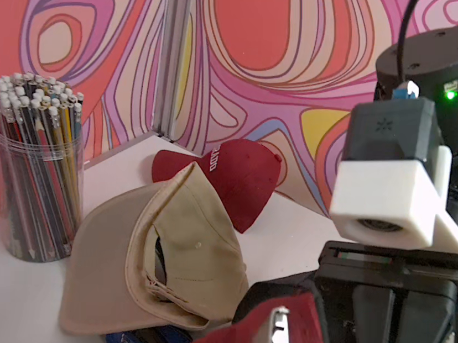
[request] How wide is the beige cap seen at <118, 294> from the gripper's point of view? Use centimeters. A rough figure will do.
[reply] approx. 21 centimeters
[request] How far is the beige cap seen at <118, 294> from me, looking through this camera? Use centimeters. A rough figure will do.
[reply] approx. 40 centimeters
